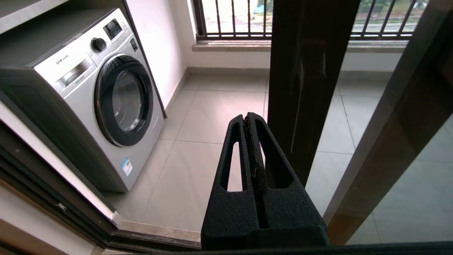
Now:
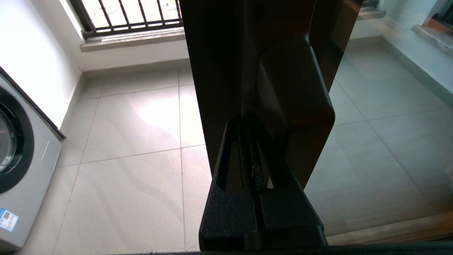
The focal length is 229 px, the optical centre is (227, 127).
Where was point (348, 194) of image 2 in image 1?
[430, 236]
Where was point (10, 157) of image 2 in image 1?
[138, 120]
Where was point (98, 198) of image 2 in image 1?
[186, 171]
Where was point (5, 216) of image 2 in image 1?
[127, 164]
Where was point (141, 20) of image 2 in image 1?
[246, 30]
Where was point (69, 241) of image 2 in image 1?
[159, 197]
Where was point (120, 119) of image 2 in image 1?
[211, 111]
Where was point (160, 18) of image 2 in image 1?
[262, 30]
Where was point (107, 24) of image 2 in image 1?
[217, 31]
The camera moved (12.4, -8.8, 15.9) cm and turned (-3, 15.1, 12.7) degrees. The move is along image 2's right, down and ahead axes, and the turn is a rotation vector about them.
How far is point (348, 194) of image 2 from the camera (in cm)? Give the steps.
In image 1: (430, 236)
Lens distortion: too large to triangulate
Estimated depth ≈ 122.6 cm
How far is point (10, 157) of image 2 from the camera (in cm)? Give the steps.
In image 1: (138, 120)
Lens distortion: too large to triangulate
Estimated depth ≈ 109.3 cm
